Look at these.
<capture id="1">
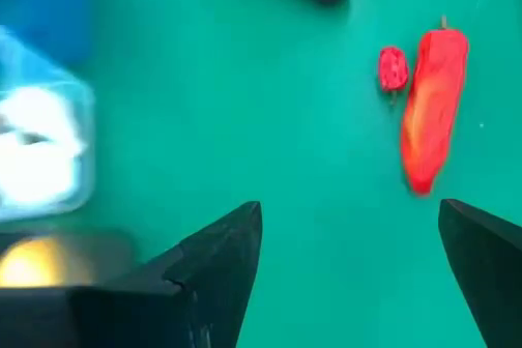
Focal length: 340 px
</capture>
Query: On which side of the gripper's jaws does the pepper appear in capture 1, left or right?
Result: Right.
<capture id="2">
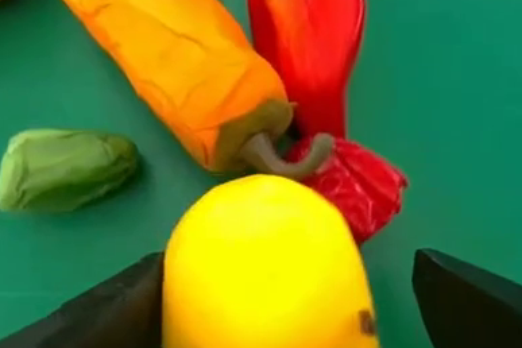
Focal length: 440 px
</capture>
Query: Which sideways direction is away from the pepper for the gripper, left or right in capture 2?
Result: Right.
